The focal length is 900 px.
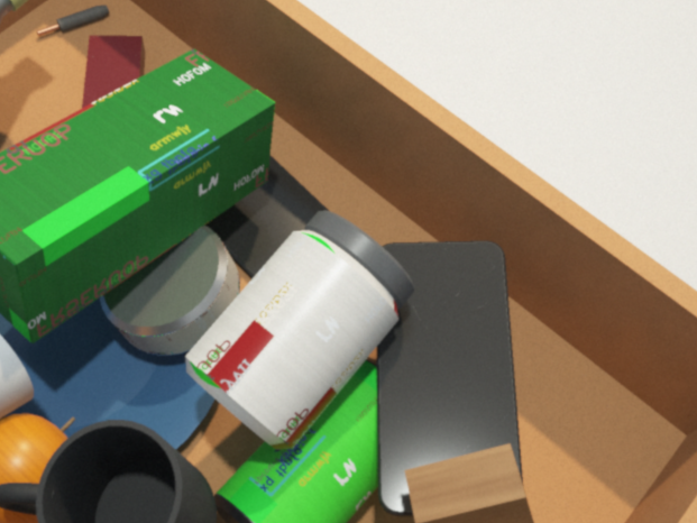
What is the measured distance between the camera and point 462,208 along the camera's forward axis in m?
0.59

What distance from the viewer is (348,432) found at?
507mm

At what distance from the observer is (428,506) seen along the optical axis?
0.44 metres

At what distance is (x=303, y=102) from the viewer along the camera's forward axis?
0.64 m

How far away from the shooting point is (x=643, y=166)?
686 mm

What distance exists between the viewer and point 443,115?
546mm

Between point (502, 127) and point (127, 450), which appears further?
point (502, 127)

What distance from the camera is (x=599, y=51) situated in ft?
2.41

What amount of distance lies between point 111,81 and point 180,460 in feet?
1.10

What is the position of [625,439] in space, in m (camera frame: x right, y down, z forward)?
(0.178, 0.114, 0.587)

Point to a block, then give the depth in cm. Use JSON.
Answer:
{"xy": [469, 498], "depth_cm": 43.4}

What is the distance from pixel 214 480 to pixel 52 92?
321 millimetres

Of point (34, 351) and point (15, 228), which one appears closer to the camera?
point (15, 228)

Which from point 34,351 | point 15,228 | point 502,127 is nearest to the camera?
point 15,228

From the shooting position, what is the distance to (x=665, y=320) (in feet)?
1.71

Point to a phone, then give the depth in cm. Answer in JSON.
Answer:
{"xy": [445, 365], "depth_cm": 51.5}

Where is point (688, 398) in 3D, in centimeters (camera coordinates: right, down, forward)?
(20.8, 8.4, 56.1)

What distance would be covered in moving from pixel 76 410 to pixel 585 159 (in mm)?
409

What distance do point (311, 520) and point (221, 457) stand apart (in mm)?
94
